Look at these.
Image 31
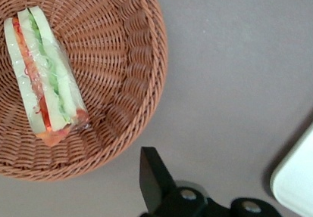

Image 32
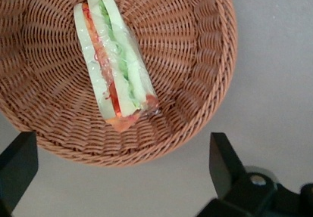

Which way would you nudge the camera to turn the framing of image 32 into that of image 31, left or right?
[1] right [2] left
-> 1
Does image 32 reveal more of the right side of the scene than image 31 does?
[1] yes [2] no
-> 2
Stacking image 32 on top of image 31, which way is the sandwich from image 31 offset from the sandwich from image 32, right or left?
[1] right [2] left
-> 2
